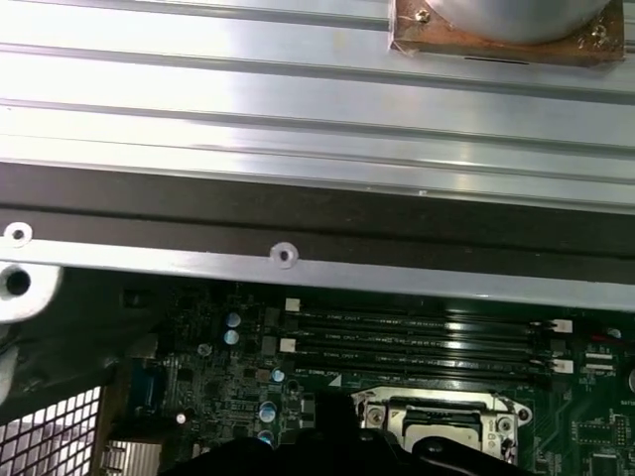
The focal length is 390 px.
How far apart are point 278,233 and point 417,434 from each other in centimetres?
17.3

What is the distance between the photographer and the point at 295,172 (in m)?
0.257

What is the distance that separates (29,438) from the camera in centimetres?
13.1

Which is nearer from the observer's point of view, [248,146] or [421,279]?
[421,279]

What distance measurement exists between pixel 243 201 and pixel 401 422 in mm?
174

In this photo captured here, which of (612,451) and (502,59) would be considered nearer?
(612,451)

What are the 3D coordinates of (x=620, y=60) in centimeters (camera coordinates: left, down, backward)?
(-20.6, -12.4, -26.4)

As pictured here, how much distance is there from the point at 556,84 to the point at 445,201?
0.853 feet

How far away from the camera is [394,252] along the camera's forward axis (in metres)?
0.074

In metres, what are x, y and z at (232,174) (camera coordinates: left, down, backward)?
(0.056, -0.045, -0.256)

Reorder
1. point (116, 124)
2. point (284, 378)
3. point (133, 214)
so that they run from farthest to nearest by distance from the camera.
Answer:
1. point (116, 124)
2. point (284, 378)
3. point (133, 214)

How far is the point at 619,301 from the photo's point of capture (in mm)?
74

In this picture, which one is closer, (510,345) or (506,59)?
(510,345)

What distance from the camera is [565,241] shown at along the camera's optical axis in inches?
2.90

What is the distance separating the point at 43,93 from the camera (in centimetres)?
25.8

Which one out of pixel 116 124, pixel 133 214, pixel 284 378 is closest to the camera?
pixel 133 214

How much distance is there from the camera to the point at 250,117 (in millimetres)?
259

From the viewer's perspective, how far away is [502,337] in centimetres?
21.5

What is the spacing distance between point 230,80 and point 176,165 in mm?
68

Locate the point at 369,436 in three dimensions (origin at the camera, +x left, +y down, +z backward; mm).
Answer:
(-14, 53, -107)

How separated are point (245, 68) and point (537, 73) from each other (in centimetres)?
20.0

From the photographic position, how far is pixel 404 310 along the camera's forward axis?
218 mm

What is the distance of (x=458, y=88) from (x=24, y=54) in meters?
0.294
